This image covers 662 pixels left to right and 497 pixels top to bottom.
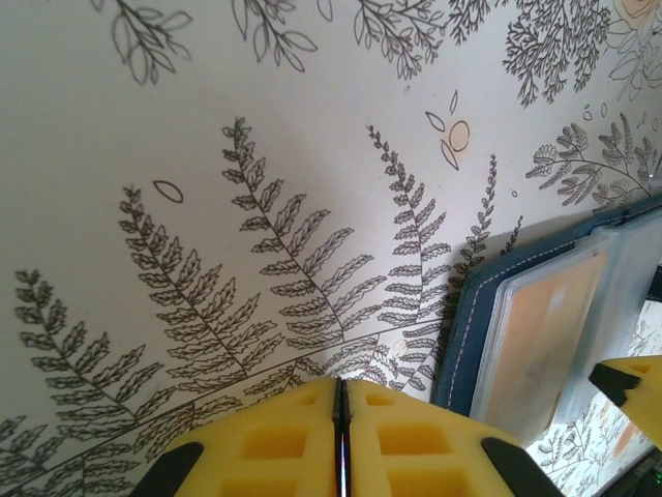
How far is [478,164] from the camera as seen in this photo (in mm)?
105

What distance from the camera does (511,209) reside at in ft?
0.40

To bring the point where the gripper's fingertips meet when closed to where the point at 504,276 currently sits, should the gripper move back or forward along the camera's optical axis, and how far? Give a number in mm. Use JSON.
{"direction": "forward", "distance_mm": 21}

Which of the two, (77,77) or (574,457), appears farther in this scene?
(574,457)

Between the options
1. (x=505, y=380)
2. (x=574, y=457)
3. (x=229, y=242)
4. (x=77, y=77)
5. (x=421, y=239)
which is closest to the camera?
(x=77, y=77)

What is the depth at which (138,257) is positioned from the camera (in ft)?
0.21

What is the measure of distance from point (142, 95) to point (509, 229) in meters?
0.11

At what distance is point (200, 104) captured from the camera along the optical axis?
62 mm

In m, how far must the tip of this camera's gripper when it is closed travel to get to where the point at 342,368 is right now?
0.008

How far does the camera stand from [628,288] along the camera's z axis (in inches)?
6.72

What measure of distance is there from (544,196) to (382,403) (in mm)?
91

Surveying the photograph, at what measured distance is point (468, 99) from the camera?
9.5 cm

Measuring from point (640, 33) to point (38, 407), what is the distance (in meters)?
0.19

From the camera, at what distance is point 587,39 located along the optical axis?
114mm

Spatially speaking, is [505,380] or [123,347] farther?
[505,380]

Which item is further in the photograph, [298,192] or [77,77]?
[298,192]

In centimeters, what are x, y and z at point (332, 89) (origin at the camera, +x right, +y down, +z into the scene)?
(0.0, -2.9, 7.4)

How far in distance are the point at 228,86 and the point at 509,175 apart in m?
0.08

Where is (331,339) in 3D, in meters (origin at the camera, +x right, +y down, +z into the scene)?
(-0.001, 0.021, 0.095)

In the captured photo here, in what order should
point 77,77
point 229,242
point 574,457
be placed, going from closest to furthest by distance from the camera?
point 77,77 < point 229,242 < point 574,457

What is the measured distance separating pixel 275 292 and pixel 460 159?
0.06m

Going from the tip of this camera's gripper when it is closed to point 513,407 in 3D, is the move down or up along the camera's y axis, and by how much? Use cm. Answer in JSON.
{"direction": "down", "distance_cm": 2.3}

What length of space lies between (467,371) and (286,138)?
91 mm

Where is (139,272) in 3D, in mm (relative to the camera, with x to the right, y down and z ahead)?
(-32, 4, 65)

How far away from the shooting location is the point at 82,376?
0.07 meters

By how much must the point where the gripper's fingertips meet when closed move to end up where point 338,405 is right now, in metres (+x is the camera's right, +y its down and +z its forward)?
(-0.001, -0.005, -0.017)

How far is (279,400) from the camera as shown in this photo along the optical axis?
78 millimetres
